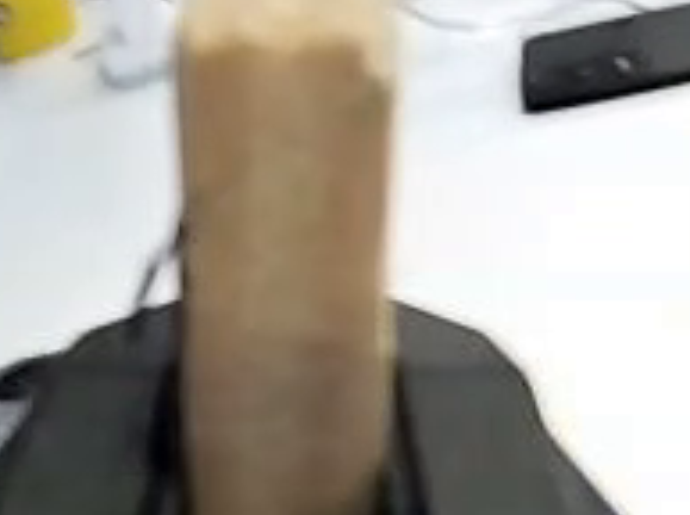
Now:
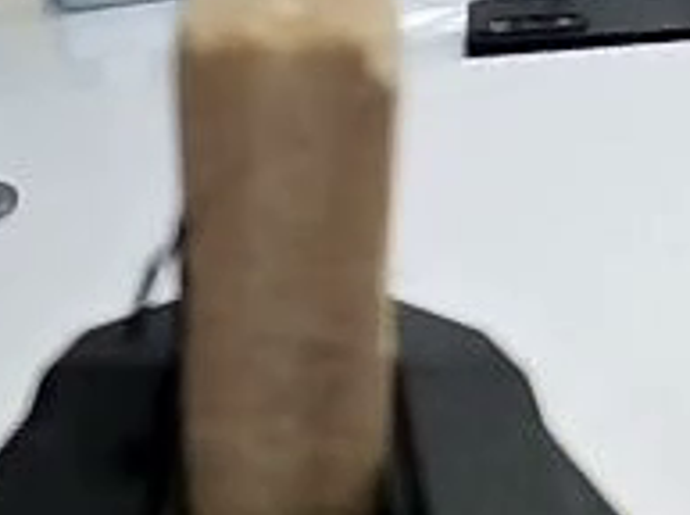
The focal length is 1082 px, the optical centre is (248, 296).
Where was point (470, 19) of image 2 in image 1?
[524, 64]
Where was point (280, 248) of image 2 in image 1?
moved
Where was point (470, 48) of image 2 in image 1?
[527, 102]
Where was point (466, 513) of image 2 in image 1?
on the gripper
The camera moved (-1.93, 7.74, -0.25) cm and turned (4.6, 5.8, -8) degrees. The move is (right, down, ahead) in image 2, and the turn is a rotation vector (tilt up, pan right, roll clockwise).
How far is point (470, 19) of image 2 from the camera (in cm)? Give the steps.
In image 1: (524, 64)
Lens distortion: small
With the camera's turn undone = (524, 64) rotated by (-4.6, -5.8, 8) degrees = (430, 189)
Shift in y = 189 - 19 = 170 px
Pixels from centre = 189 - 296 = -107 px
Depth = (focal length × move down - pixels from centre × move ahead) / shift = (1082 × 7.74 - (-107) × (-0.25)) / 170 = (8374.68 - 26.75) / 170 = 8347.93 / 170 = 49.1 cm
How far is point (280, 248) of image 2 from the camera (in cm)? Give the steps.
In image 1: it moved, so can't triangulate
Estimated depth ≈ 6.4 cm
